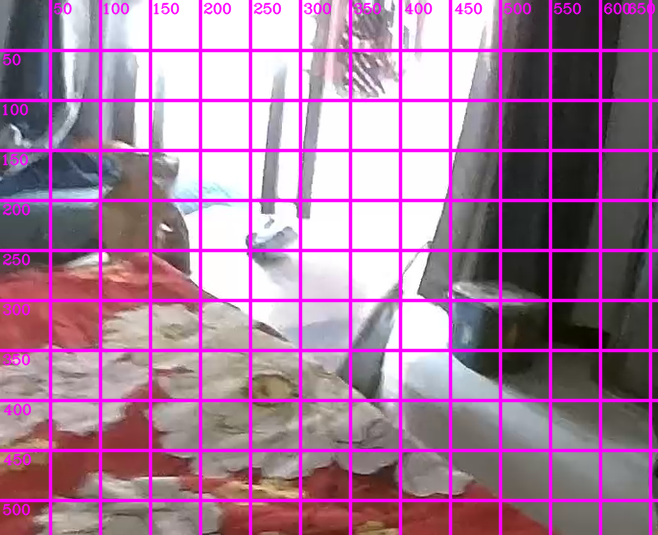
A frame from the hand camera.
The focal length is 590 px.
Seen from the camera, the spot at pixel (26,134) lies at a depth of 2.5m.
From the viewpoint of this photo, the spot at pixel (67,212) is 1.8m away.
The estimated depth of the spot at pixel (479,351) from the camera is 1.9m.
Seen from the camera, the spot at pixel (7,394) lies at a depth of 0.4m.
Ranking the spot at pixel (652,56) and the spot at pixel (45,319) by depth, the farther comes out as the spot at pixel (652,56).
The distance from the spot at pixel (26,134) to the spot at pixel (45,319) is 2.4m.
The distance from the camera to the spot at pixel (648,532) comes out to 1.1m.
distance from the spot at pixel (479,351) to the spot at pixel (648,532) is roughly 0.9m
